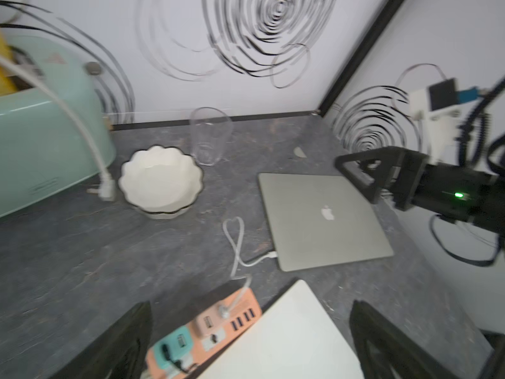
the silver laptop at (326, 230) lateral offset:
Right 17.3 cm
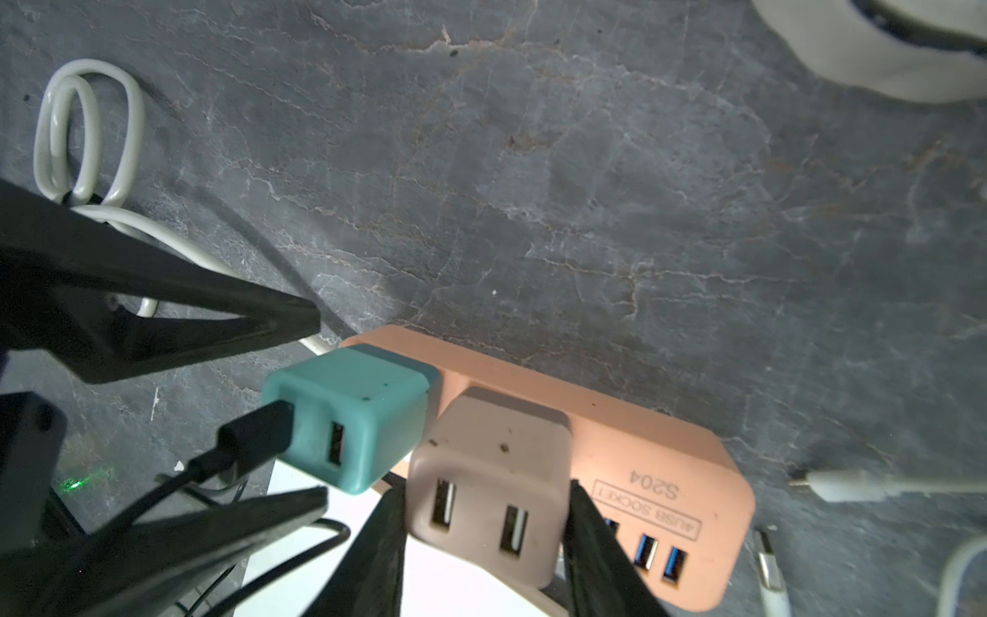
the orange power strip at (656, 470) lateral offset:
Right 5.3 cm
